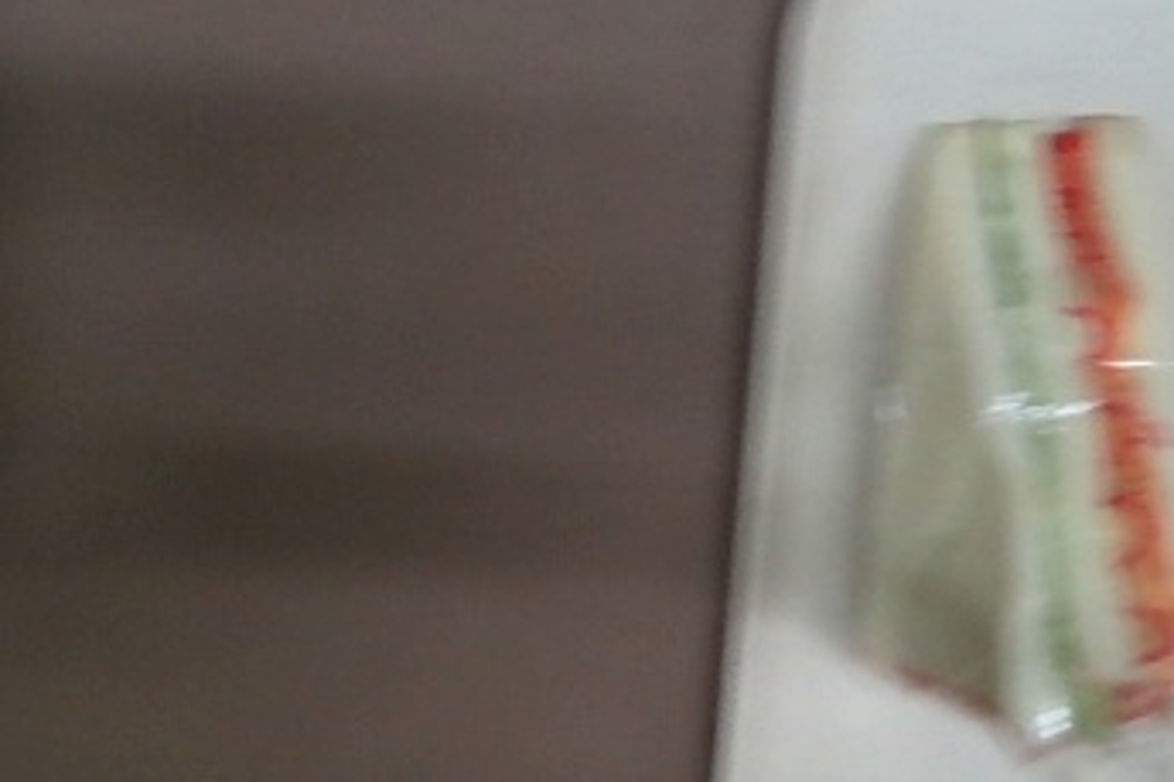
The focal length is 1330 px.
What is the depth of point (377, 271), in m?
0.329
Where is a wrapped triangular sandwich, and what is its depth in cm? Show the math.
Pixel: (1056, 428)
Edge pixels: (989, 120), (1038, 753)
Apparent size = sqrt((1038 - 989)^2 + (753 - 120)^2) = 635 px
True size ≈ 14.9 cm
Depth = focal length * true size / apparent size = 1330 * 14.9 / 635 = 31.2 cm
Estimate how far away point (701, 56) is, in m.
0.317
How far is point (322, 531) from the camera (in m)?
0.346
